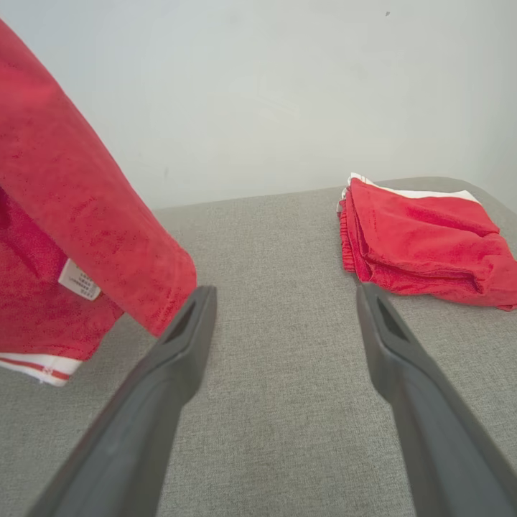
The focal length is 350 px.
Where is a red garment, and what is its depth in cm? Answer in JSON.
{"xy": [424, 245], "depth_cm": 31.0}
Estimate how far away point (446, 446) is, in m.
0.063
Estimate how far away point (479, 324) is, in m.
0.280
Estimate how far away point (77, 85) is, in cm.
52.3
